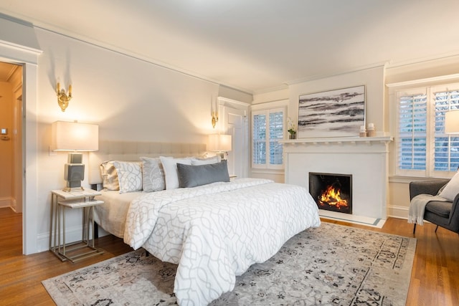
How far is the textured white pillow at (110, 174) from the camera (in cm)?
306.2
